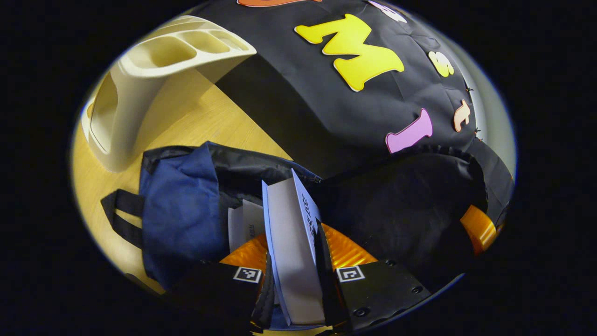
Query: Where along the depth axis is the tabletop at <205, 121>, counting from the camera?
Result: 25.9 centimeters
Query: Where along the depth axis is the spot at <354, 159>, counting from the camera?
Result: 56.2 centimeters
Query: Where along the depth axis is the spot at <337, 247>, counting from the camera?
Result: 10.2 centimeters
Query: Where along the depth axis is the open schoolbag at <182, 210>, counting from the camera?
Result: 11.1 centimeters
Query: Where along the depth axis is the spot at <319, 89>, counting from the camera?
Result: 39.4 centimeters
